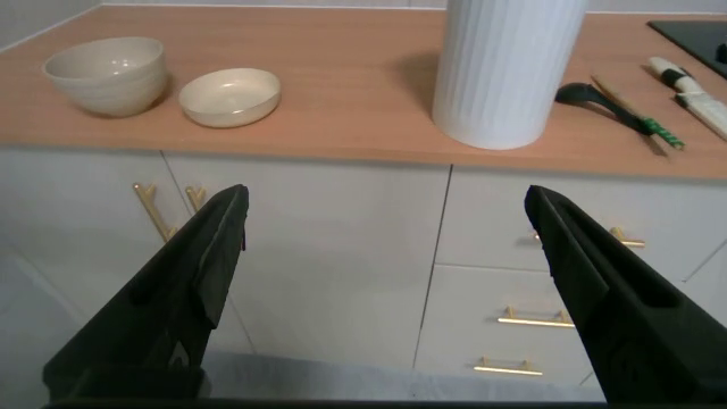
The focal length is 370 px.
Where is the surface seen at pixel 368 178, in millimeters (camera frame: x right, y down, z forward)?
(9, -32, 477)

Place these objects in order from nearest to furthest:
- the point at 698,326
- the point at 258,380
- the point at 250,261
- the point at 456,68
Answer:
the point at 698,326, the point at 456,68, the point at 250,261, the point at 258,380

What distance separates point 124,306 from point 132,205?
554 mm

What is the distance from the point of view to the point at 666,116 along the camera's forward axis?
0.47 meters

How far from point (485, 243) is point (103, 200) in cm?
57.4

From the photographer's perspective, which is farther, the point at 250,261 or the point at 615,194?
the point at 250,261

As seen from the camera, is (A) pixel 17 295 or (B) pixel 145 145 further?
(A) pixel 17 295

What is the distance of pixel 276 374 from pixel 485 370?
540 mm

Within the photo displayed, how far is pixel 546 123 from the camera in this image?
18.27 inches

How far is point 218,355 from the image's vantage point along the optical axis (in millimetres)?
1017

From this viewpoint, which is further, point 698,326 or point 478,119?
point 478,119

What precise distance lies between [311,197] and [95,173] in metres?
0.30

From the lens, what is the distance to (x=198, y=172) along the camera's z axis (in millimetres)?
489

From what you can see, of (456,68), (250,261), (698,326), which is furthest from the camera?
(250,261)

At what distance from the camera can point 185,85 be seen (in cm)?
52.2

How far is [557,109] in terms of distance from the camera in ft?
1.59

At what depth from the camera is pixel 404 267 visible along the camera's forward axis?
61.9 cm

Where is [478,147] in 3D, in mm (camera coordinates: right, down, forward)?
(133, -64, 417)

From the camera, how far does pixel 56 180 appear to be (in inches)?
20.40

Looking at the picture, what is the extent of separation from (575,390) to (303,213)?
89.0cm

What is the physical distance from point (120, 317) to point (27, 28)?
896 millimetres

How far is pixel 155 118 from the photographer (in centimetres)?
47.0

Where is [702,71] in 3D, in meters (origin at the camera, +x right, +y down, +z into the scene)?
(0.529, -0.206, 0.565)
